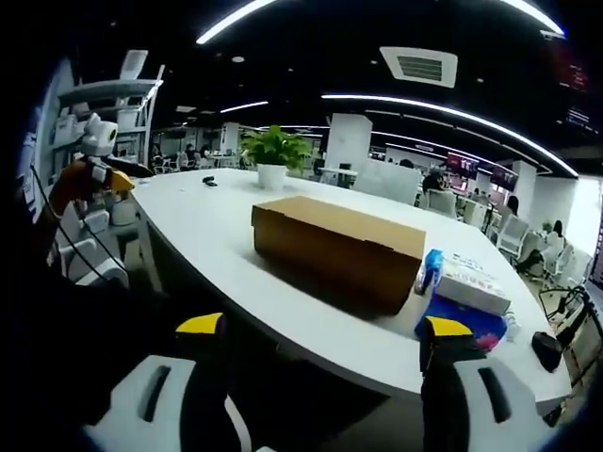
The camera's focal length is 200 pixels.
Input: Let me know the depth of the bench at pixel [203, 221]. [centimeters] Tell me briefly.
Output: The depth of the bench at pixel [203, 221] is 48.2 centimeters.
Input: which is deeper the white packet at pixel [476, 282] or the spot at [440, 200]
Answer in a sentence.
Output: As for the white packet at pixel [476, 282] and the spot at [440, 200], the farther away is the spot at [440, 200].
Input: Which of these two is further from the camera: the blue pack at pixel [460, 315], the spot at [361, 94]? Answer in a sentence.
Output: Comparing the blue pack at pixel [460, 315] with the spot at [361, 94], the object at greater depth is the spot at [361, 94].
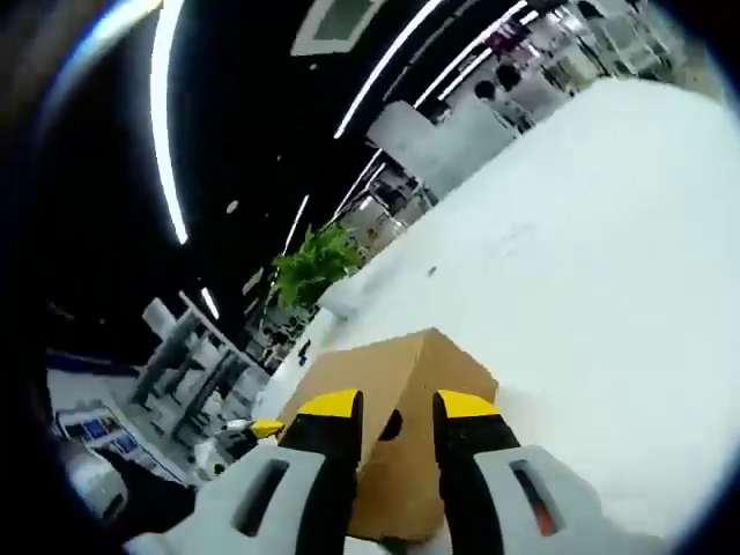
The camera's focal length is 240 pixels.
Input: Let me know the depth of the white table at pixel [578, 266]. [centimeters] Answer in a sentence.
Output: The depth of the white table at pixel [578, 266] is 18.2 centimeters.
Input: which is deeper the spot at [437, 316] or the green plant at pixel [310, 264]
Answer in a sentence.
Output: As for the spot at [437, 316] and the green plant at pixel [310, 264], the farther away is the green plant at pixel [310, 264].
Input: Which of these two is further from the camera: the spot at [337, 431], the spot at [503, 348]? Answer in a sentence.
Output: Comparing the spot at [337, 431] with the spot at [503, 348], the object at greater depth is the spot at [503, 348].
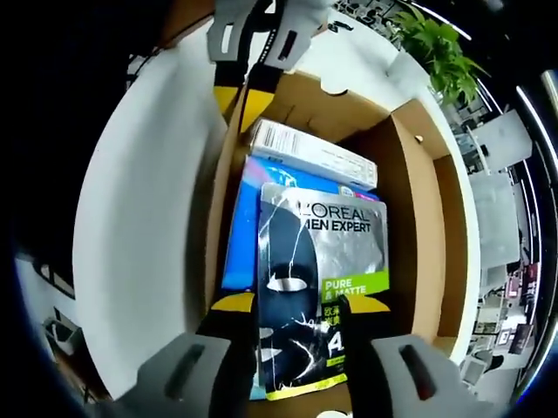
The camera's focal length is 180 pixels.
Input: Let me know the depth of the white barcode carton at pixel [309, 152]. [centimeters] Answer in a sentence.
Output: The depth of the white barcode carton at pixel [309, 152] is 14.2 centimeters.
Input: which is deeper the spot at [400, 229] or the blue pack at pixel [240, 235]
Answer in a sentence.
Output: As for the spot at [400, 229] and the blue pack at pixel [240, 235], the farther away is the spot at [400, 229].
Input: Which of these two is further from the camera: the spot at [225, 302], the spot at [300, 198]? Answer in a sentence.
Output: Comparing the spot at [225, 302] with the spot at [300, 198], the object at greater depth is the spot at [300, 198].
